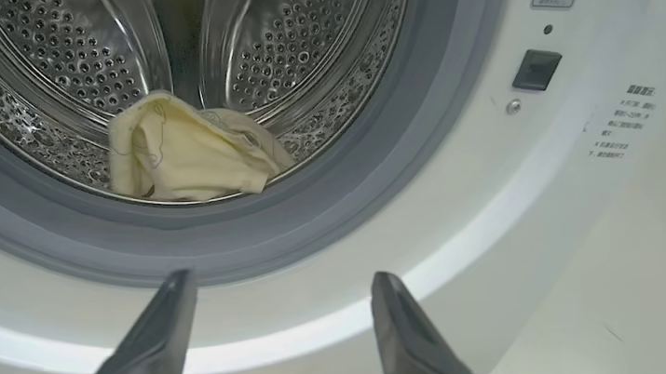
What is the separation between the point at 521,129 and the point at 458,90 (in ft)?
0.189

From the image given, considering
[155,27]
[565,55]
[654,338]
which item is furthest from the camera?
[654,338]

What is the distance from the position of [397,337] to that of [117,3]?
21.61 inches

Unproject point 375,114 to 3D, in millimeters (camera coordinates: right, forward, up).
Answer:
(28, 312, 48)

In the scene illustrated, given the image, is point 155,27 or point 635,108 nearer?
point 635,108

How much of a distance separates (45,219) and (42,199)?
23mm

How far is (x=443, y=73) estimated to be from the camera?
10.32 inches

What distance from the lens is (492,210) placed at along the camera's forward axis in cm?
32.3

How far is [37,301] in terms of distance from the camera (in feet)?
0.906

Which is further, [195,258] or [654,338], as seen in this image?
[654,338]

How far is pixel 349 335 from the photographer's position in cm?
34.7

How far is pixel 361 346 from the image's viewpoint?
36.1cm

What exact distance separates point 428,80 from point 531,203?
112 mm

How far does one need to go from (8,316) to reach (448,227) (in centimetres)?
30.8

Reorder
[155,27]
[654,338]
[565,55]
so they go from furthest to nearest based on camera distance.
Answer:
[654,338]
[155,27]
[565,55]

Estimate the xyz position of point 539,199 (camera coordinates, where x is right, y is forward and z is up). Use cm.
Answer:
(13.4, 31.1, -0.9)

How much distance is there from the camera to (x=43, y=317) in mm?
284

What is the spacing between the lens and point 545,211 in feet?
1.052

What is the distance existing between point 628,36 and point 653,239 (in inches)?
41.74

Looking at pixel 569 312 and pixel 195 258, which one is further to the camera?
pixel 569 312

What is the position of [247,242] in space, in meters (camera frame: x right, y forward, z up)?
(-0.057, 0.302, -0.038)

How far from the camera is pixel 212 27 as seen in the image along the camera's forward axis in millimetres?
546

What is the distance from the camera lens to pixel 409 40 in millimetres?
282
